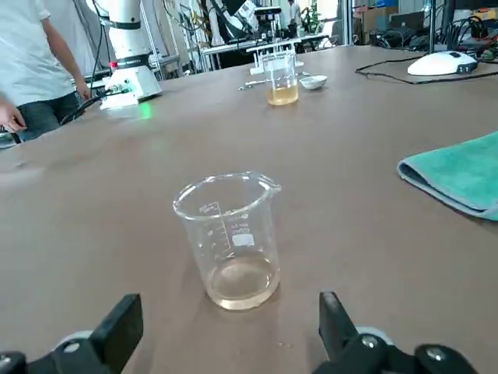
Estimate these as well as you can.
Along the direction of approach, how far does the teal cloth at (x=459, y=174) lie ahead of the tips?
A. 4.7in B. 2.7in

A

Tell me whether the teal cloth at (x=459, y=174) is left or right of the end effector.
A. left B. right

B

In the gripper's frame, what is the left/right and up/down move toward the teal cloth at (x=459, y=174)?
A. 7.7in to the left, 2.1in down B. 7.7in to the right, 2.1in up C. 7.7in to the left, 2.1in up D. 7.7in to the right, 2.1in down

B

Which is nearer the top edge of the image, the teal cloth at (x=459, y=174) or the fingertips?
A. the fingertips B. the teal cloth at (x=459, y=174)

B

